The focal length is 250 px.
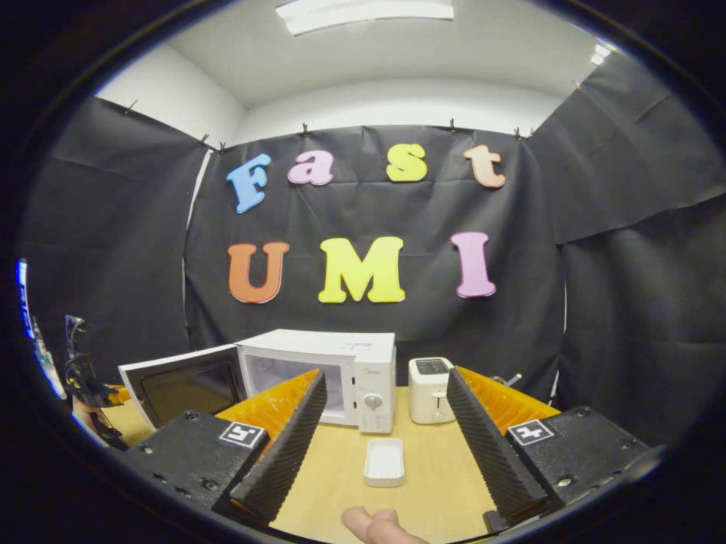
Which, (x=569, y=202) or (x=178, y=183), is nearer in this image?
(x=569, y=202)

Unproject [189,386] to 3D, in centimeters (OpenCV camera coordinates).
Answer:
(-39.2, 28.5, 38.3)

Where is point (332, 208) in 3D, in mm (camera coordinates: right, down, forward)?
(-141, -330, 1080)

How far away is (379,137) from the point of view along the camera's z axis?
1.107m

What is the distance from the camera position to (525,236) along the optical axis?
90.7 cm

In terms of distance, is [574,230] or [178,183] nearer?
[574,230]

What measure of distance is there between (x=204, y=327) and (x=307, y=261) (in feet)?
2.075

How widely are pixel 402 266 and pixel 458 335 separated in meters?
0.403

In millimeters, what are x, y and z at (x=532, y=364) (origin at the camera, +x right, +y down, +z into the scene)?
(739, 461, 818)

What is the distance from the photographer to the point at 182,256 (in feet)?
3.223

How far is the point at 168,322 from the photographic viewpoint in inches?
35.39

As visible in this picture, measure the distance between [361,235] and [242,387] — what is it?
0.812 m

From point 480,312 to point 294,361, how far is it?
0.745m

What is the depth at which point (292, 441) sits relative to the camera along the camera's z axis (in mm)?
75

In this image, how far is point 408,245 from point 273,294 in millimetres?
635

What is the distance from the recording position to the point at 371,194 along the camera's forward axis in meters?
1.070

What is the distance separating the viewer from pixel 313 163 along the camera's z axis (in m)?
1.117

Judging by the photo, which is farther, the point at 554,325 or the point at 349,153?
the point at 349,153

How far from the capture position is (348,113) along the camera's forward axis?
3.948 ft

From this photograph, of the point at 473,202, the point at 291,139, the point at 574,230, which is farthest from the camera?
the point at 291,139

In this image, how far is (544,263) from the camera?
0.857 meters

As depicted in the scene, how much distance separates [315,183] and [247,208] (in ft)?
1.183

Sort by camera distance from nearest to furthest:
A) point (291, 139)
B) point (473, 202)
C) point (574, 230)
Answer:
1. point (574, 230)
2. point (473, 202)
3. point (291, 139)
